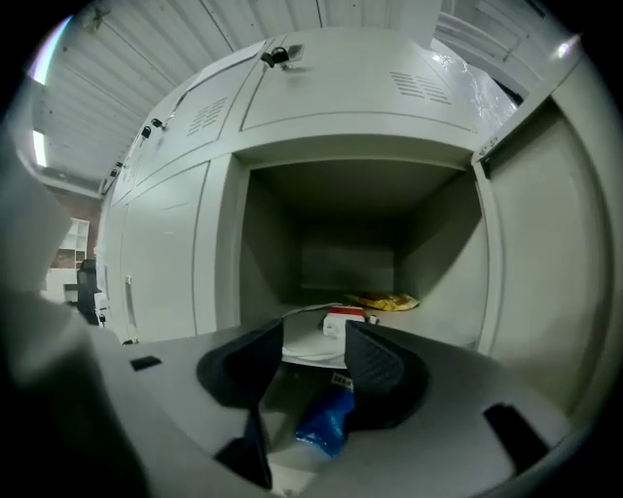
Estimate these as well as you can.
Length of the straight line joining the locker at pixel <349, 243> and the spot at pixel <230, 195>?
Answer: about 418 millimetres
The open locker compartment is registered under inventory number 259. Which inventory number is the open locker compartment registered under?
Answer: The open locker compartment is registered under number 259.
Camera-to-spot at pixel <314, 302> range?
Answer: about 366 millimetres
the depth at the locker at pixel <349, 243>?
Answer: about 490 millimetres
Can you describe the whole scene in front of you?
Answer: You are facing a bank of pale metal lockers, with one compartment standing open and its door swung out to the right. Inside are a white item with a red part and a yellow packet, and something shiny and blue shows lower down between your black gripper fingers. A ribbed ceiling with bright lights is visible above.
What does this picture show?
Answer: It shows a wide-angle view of your black gripper fingers in front of an open pale locker with a few small items inside.
